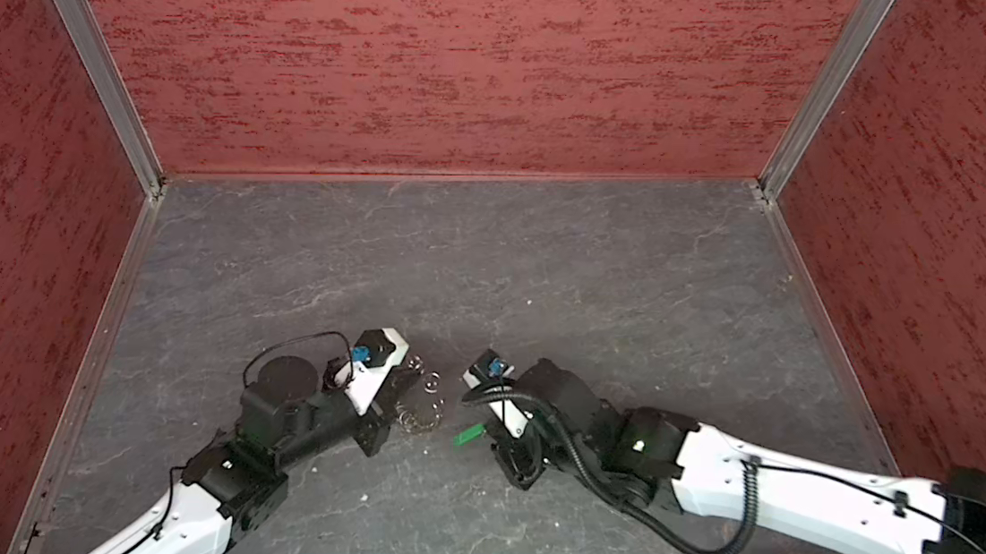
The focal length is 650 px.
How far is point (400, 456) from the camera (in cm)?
90.0
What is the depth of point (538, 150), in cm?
122.3
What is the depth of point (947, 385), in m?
0.853
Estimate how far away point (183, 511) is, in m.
0.556
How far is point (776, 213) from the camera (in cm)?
126.4
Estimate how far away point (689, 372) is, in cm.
98.7
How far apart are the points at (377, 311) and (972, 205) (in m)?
0.824
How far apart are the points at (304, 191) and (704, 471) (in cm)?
87.6
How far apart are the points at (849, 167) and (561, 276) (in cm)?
49.8
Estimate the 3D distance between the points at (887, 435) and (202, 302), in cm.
107.5
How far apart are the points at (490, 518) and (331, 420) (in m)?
0.305
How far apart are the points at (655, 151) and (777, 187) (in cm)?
26.6
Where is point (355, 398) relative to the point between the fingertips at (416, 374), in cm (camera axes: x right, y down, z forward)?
-6.4, 0.9, -8.2
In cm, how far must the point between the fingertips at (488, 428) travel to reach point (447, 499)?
13.0
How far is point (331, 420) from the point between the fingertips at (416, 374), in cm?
13.7
